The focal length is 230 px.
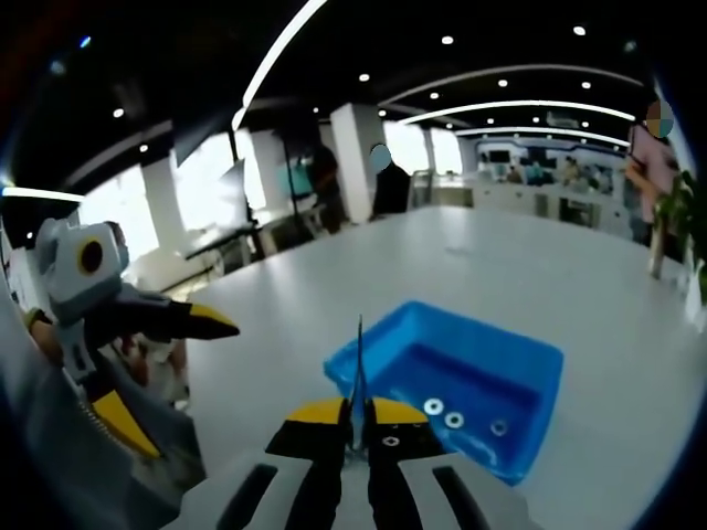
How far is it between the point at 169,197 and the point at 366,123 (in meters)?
3.461

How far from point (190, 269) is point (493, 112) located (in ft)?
21.738

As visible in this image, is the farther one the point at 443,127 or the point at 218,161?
the point at 443,127

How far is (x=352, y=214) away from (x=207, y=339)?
13.323ft

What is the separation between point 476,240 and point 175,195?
13.580 feet

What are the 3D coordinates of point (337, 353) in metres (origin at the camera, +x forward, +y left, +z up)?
(0.190, 0.015, -0.059)

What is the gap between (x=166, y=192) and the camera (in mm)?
2663

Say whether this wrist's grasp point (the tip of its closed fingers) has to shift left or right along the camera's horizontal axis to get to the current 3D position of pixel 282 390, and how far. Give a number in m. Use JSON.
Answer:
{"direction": "left", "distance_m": 0.083}

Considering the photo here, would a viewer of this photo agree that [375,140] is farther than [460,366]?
Yes

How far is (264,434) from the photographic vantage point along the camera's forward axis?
0.173m

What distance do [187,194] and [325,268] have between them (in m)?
3.806

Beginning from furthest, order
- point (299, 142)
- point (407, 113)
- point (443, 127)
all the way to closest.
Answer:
point (443, 127)
point (407, 113)
point (299, 142)

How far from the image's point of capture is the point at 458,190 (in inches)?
99.37

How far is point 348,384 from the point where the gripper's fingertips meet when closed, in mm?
39

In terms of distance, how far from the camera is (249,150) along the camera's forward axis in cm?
324.8

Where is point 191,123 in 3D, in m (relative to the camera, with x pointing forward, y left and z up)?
(0.613, 0.675, 0.661)

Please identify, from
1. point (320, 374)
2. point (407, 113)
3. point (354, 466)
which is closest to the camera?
point (354, 466)

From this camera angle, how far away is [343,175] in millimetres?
3821

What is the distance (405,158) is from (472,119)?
6.701ft

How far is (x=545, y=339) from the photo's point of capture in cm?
20.6

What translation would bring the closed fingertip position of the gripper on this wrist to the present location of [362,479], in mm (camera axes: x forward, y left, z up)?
(2, -1, -82)

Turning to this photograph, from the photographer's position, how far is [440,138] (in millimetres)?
4495

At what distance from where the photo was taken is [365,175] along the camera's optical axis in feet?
11.459

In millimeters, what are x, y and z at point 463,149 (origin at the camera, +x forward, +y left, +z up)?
(4664, -2657, 3312)

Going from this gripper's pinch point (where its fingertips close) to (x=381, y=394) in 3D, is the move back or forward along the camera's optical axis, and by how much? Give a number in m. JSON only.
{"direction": "forward", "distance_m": 0.071}

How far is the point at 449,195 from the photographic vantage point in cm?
267.0

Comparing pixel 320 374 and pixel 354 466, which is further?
pixel 320 374
